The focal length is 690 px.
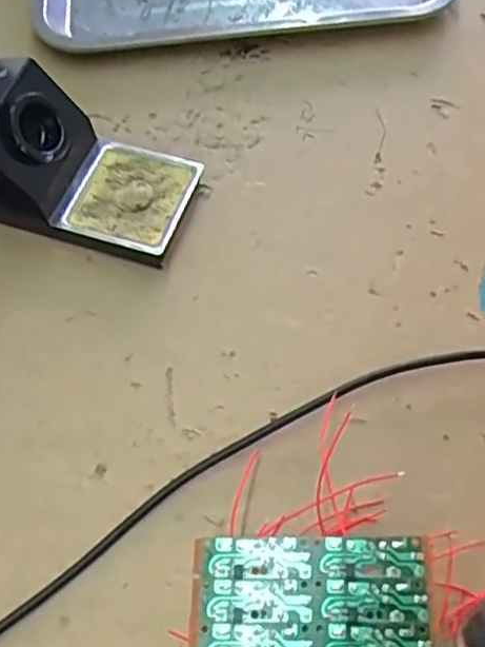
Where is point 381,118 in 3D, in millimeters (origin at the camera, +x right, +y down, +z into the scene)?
(91, -135, 448)

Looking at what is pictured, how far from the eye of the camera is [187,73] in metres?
0.482

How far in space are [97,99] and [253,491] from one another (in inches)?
11.33

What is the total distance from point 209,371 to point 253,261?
72 mm

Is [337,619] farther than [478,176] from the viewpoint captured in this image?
No

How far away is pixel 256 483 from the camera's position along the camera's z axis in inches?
13.81

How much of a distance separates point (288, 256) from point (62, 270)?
0.134 meters

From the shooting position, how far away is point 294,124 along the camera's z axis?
459 millimetres

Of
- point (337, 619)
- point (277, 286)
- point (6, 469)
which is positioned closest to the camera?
point (337, 619)

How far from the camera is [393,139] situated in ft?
1.447

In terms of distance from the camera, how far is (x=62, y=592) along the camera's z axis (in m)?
0.333

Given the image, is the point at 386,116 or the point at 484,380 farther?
the point at 386,116

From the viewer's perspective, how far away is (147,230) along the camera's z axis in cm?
40.4

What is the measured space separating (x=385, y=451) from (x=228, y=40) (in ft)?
1.010

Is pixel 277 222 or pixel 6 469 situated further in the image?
pixel 277 222

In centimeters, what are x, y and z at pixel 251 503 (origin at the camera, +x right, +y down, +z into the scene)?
(0.5, 8.8, 34.7)

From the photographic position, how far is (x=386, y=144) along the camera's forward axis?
441mm

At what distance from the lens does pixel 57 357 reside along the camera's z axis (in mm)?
387

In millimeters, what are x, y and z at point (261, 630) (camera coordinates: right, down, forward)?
(8, 119, 275)

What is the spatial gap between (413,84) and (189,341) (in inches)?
9.38

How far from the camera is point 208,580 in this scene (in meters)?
0.285

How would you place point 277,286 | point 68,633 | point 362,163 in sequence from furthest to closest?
point 362,163 → point 277,286 → point 68,633

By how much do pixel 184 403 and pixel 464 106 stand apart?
0.272 metres
